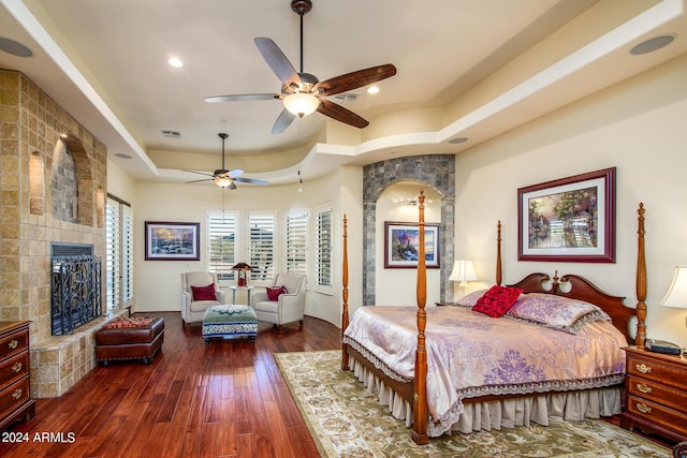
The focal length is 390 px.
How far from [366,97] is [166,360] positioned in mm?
4362

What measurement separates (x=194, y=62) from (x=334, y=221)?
3.57 m

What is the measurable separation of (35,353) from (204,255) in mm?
5175

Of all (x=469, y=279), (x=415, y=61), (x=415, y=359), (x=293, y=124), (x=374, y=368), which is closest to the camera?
(x=415, y=359)

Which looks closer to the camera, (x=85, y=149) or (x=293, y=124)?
(x=85, y=149)

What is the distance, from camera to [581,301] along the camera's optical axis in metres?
3.70

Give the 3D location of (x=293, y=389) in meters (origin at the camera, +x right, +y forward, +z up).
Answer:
(-0.51, 4.02, -1.64)

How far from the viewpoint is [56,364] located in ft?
12.3

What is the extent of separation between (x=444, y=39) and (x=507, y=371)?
10.5ft

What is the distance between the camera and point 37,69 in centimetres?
345

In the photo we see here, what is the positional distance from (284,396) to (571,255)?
3258 millimetres

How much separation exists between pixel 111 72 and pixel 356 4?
10.7ft

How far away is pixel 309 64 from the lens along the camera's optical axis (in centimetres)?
456

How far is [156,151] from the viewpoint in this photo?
8.41 meters

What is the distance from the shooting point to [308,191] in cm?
838

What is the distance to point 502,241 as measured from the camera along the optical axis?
5.13m

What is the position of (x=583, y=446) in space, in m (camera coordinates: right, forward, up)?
(1.77, 2.90, -1.61)

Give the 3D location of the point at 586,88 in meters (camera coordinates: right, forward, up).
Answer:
(2.32, 3.76, 1.34)

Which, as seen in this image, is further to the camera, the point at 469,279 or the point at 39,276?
the point at 469,279

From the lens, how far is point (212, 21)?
12.3ft

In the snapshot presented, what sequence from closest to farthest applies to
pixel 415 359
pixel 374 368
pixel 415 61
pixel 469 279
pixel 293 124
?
pixel 415 359, pixel 374 368, pixel 415 61, pixel 469 279, pixel 293 124

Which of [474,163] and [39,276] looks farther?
[474,163]

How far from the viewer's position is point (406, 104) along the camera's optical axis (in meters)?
5.79
